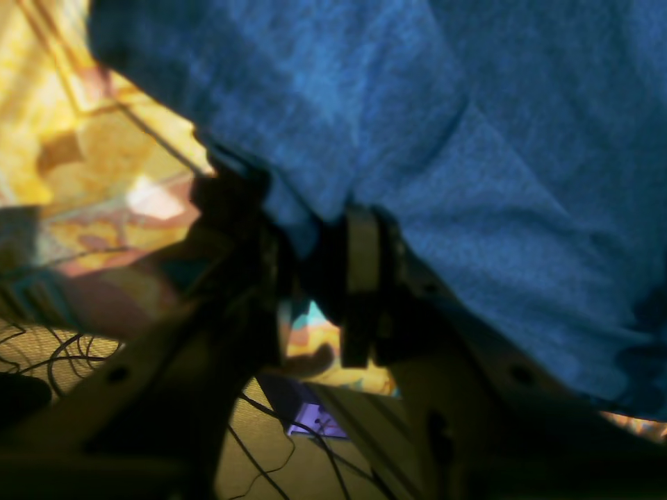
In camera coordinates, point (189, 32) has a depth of 9 centimeters.
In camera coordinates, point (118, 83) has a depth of 9 centimeters.
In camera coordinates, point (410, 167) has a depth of 13 centimeters.
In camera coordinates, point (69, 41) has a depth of 9 centimeters.
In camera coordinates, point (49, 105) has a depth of 9 centimeters.
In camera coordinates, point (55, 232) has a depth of 9 centimeters.
